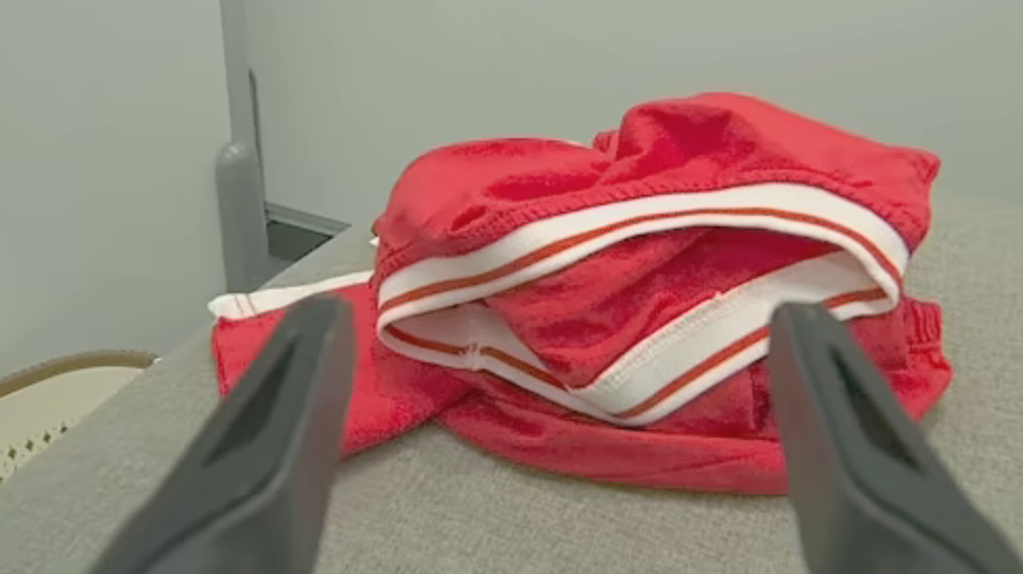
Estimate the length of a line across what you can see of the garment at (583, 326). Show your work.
Real span: about 11.0 cm
Opposite edges: (576, 476), (592, 141)
Apparent span = sqrt((592 - 576)^2 + (476 - 141)^2) = 335 px
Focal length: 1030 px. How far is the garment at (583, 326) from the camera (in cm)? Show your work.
Depth = focal length * real span / apparent span = 1030 * 11.0 / 335 = 33.8 cm
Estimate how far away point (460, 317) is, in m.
0.321
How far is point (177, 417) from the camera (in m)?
0.366
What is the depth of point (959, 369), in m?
0.378
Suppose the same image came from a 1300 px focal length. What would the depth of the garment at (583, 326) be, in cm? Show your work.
Depth = focal length * real span / apparent span = 1300 * 11.0 / 335 = 42.7 cm
